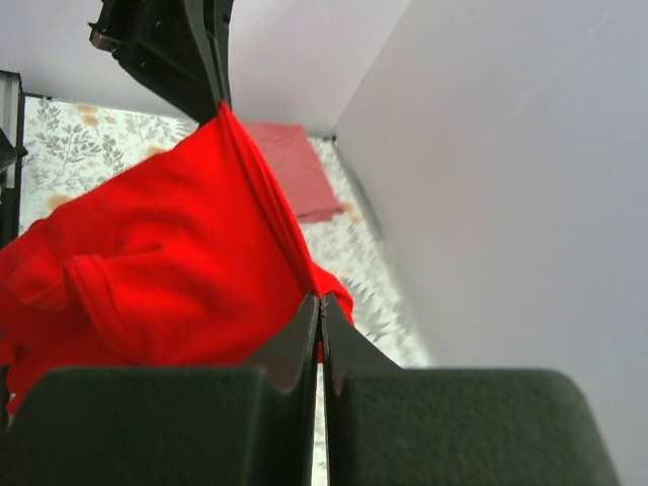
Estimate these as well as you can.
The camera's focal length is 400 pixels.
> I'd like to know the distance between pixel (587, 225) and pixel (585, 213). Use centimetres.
2.0 cm
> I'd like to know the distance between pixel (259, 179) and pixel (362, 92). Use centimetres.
96.1 cm
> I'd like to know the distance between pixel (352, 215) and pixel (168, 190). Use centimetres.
81.4 cm
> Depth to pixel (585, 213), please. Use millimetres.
632 mm
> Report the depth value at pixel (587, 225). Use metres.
0.629 m
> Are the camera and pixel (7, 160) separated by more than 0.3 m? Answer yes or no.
Yes
